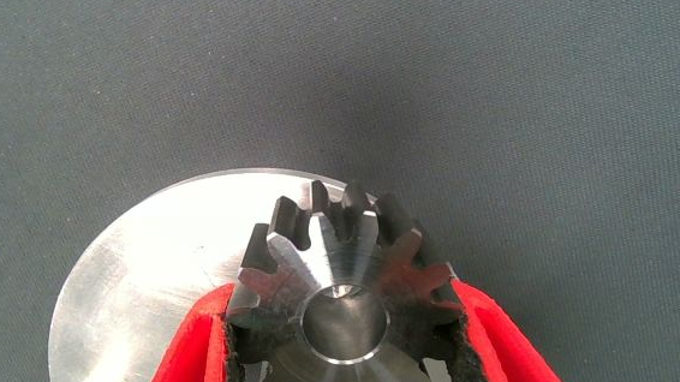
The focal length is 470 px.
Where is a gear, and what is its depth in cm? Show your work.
Location: (336, 304)
Opposite edges: (241, 269), (443, 337)
Size in pixels = sqrt((443 - 241)**2 + (337 - 269)**2) = 213 px
True size ~ 3.8 cm
Distance = focal length * true size / size in pixels = 470 * 3.8 / 213 = 8.4 cm
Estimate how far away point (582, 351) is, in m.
0.14
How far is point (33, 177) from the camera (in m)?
0.14
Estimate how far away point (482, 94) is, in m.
0.12
